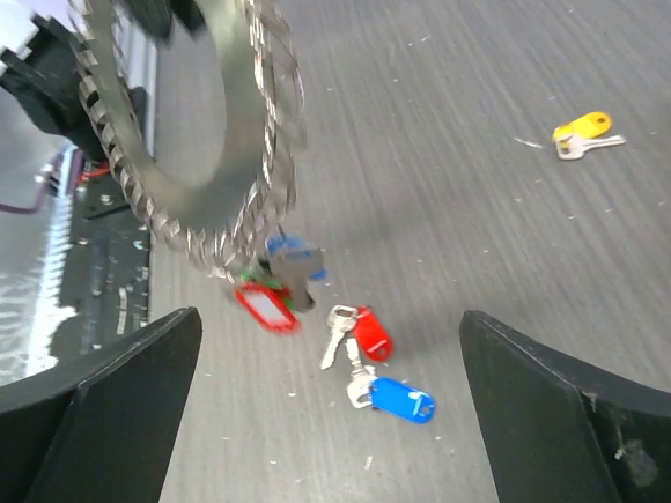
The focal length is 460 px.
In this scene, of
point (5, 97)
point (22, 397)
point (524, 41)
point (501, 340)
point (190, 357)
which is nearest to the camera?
point (22, 397)

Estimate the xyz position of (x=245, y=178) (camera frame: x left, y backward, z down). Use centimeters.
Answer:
(3.3, -16.8, -2.7)

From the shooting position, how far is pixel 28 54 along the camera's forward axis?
0.426 metres

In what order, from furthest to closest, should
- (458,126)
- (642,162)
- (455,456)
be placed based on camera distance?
(458,126) → (642,162) → (455,456)

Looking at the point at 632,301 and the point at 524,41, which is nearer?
the point at 632,301

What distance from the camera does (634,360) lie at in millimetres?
294

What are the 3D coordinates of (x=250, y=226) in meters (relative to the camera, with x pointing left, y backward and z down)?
(0.032, -0.173, -0.010)

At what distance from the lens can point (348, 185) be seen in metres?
0.432

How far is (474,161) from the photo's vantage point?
1.332ft

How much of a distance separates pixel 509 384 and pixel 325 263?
0.293 m

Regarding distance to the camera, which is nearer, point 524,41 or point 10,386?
point 10,386

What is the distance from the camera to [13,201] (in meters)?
0.564

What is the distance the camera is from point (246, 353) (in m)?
0.375

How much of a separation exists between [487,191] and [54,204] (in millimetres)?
487

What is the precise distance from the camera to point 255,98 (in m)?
0.151

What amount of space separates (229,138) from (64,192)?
0.472m

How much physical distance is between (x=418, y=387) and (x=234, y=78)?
0.815ft

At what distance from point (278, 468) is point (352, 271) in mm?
164

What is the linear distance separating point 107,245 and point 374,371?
0.321 m

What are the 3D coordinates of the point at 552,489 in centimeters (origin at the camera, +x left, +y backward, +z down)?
(-4.3, -8.8, 4.7)

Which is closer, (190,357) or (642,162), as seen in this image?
(190,357)

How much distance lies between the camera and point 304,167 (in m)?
0.460

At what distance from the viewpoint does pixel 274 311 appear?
238 millimetres
